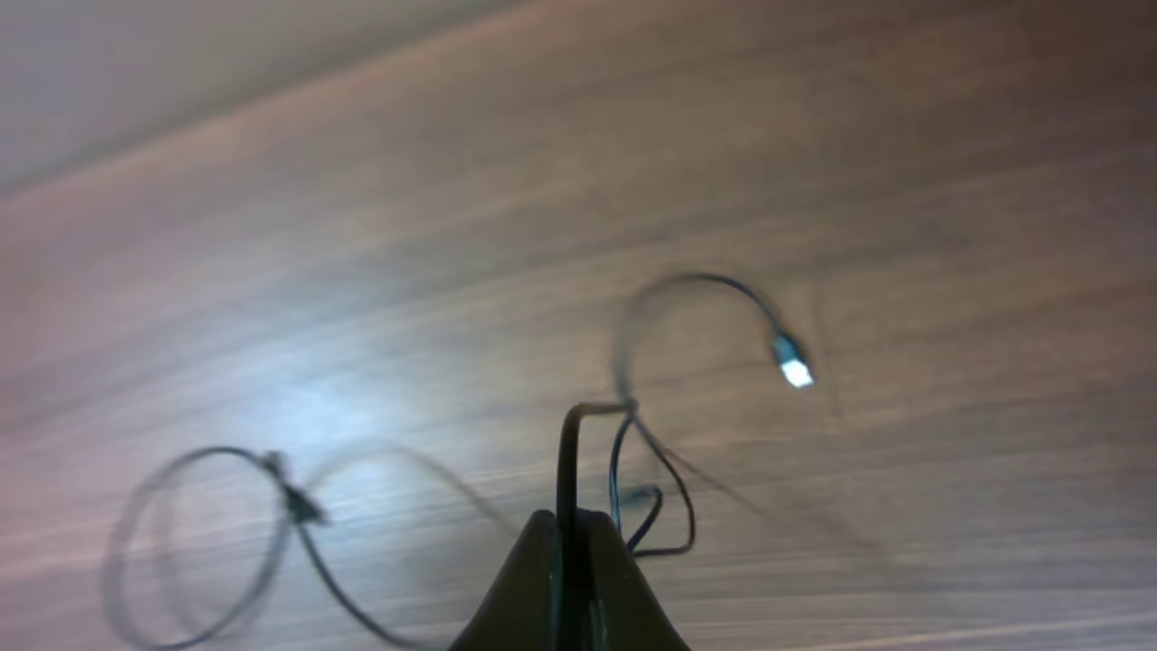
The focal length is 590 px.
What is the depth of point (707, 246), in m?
0.41
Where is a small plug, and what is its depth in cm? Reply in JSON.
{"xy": [789, 355], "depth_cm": 37.9}
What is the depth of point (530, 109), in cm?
46.4
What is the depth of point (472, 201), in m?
0.46
